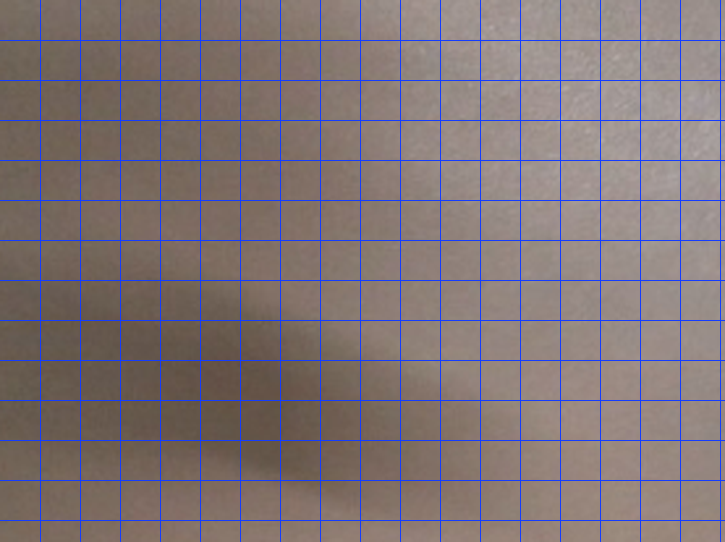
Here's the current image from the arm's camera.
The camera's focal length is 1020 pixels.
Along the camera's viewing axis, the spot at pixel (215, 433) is 9 in out.
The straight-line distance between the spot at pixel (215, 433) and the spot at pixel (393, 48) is 4 in.
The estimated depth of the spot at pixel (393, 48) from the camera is 9 in.
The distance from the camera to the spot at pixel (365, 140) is 9 in.
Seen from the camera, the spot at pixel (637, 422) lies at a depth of 9 in.
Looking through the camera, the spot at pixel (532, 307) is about 9 in away.
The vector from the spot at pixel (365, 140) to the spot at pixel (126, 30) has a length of 2 in.
